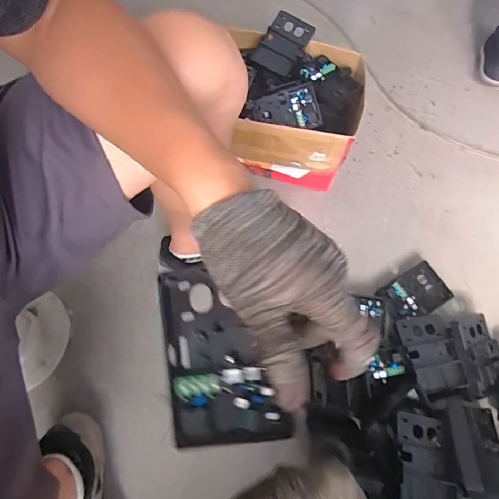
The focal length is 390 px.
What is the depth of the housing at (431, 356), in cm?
69.9
